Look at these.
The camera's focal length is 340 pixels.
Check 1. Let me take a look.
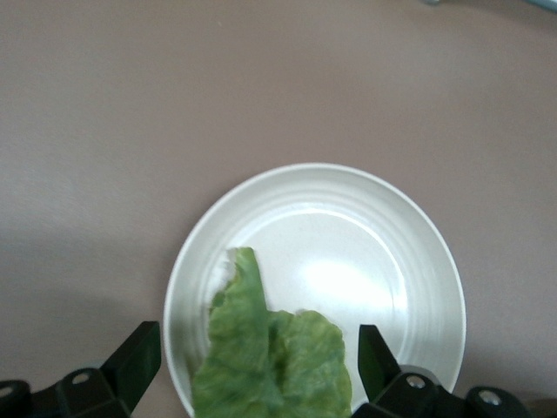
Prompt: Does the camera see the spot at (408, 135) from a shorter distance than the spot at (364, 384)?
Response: No.

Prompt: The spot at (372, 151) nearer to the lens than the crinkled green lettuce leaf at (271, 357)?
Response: No.

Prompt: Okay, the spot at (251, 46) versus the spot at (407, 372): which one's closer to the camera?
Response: It looks like the spot at (407, 372) is nearer.

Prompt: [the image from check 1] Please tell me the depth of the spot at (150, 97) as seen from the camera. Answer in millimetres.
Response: Approximately 246 millimetres.

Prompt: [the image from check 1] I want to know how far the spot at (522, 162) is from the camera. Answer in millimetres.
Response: Estimated at 286 millimetres.

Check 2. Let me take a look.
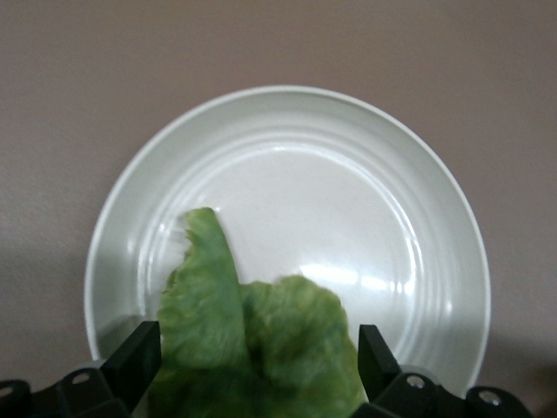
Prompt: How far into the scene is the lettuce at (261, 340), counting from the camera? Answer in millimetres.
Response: Roughly 165 millimetres.

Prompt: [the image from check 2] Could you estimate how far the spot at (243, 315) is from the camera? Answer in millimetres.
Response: The depth is 168 millimetres.

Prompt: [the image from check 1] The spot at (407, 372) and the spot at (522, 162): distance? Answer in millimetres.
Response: The distance is about 260 millimetres.

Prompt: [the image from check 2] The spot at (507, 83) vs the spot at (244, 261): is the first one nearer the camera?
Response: No.

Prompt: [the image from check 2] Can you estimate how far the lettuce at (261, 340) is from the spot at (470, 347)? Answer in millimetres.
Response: roughly 116 millimetres

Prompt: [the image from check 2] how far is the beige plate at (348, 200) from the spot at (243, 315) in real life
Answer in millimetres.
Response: I'd say 86 millimetres.

